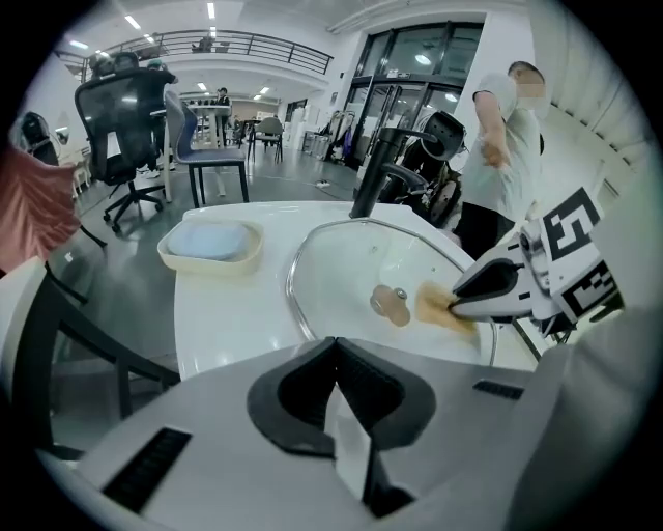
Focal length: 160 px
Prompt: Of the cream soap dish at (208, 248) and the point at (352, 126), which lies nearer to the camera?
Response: The cream soap dish at (208, 248)

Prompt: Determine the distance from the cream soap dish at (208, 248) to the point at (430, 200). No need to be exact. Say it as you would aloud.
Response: Two hundred thirteen centimetres

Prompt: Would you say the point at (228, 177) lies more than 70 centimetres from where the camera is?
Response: Yes

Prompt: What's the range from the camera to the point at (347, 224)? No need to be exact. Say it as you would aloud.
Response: Twenty-eight centimetres

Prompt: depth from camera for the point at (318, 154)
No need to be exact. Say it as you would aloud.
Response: Three hundred sixty-three centimetres

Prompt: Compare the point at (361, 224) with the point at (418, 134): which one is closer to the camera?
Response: The point at (418, 134)

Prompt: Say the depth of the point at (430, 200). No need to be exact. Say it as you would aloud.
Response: One hundred sixty-three centimetres

